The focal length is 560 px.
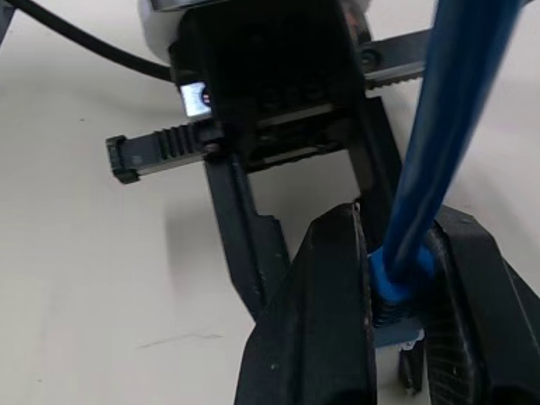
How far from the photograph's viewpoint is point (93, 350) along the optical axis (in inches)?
6.80

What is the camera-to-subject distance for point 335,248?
7.6 cm

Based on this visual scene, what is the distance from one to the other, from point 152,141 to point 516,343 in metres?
0.112

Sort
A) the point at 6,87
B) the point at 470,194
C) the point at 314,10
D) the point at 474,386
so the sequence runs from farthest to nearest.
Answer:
the point at 6,87 → the point at 470,194 → the point at 314,10 → the point at 474,386

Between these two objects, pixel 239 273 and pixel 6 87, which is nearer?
pixel 239 273

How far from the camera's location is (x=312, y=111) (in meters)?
0.133

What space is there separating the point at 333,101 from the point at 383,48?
0.83 inches

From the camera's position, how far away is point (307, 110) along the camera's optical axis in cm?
13.1

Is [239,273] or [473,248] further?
[239,273]

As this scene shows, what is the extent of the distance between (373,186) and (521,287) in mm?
68

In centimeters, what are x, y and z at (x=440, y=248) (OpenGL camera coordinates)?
(2.4, -0.6, -7.5)

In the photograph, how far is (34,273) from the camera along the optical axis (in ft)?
0.629

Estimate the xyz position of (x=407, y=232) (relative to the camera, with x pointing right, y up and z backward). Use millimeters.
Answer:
(18, -4, -70)

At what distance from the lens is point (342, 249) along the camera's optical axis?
0.076 m

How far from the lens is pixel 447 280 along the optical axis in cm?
7.0

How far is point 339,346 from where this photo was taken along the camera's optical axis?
6.4 cm

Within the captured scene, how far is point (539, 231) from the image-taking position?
17.5cm

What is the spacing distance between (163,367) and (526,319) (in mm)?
122

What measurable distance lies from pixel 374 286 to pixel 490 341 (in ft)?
0.070

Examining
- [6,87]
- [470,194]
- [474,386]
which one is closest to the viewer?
[474,386]

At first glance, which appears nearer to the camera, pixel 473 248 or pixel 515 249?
pixel 473 248

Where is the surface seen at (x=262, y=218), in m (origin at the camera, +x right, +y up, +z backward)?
(-0.002, -0.004, -0.134)
